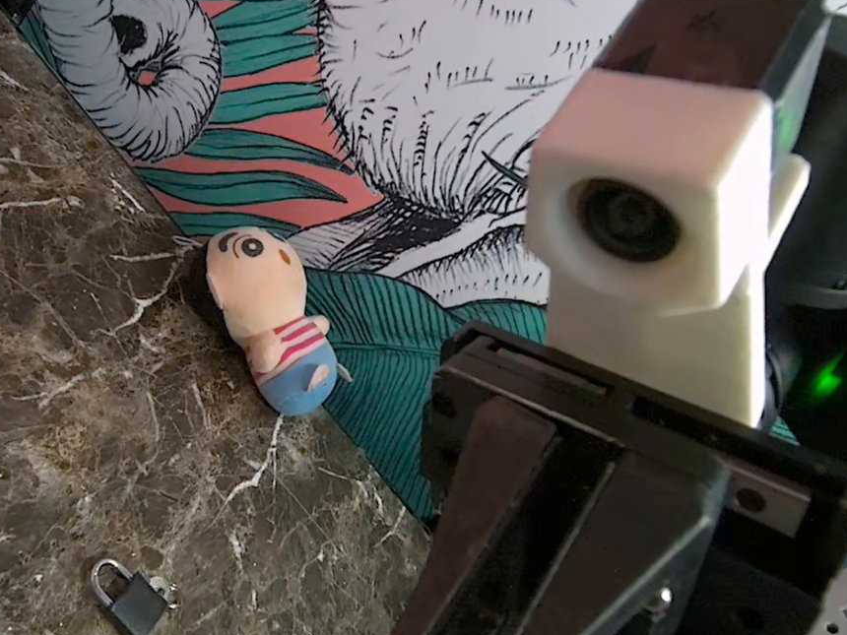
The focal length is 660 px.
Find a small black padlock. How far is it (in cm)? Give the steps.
Location: (137, 606)
Edges: (92, 571), (158, 623)
Size in the image = √((158 - 92)² + (623 - 571)²) = 84 px
Actual size ≈ 5.0 cm
Depth = focal length × actual size / size in the image = 660 × 5.0 / 84 = 39.3 cm
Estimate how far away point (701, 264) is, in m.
0.106
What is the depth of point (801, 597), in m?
0.144
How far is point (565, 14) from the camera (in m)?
0.586
